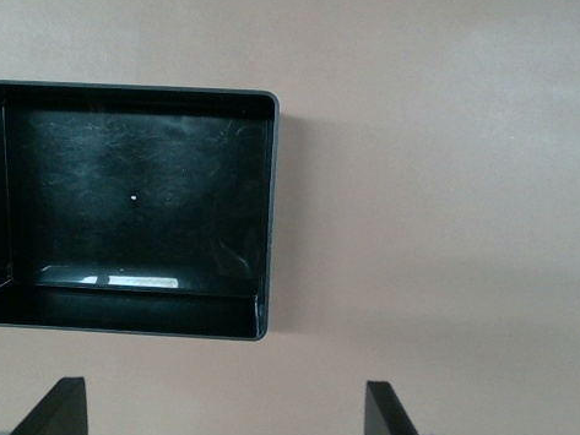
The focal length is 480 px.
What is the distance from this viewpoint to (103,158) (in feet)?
1.75

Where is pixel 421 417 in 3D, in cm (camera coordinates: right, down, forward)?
(16.2, 24.8, 59.5)

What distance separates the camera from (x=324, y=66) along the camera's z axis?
52.5cm

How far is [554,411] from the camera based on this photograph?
1.960 ft

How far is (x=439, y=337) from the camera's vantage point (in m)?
0.58

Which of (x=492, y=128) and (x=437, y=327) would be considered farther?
(x=437, y=327)

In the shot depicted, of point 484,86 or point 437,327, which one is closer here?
point 484,86

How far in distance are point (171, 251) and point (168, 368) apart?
15.0 cm

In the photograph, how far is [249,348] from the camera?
57.7cm

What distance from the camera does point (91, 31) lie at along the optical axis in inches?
20.18

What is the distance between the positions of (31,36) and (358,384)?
55.8 centimetres

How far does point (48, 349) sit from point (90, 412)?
9.7 centimetres

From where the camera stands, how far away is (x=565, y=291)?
1.881 ft

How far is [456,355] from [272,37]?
0.43 metres

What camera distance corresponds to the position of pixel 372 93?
531mm

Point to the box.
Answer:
(267, 219)

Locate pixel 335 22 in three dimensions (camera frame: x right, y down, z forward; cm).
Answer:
(4.9, -21.2, 51.8)
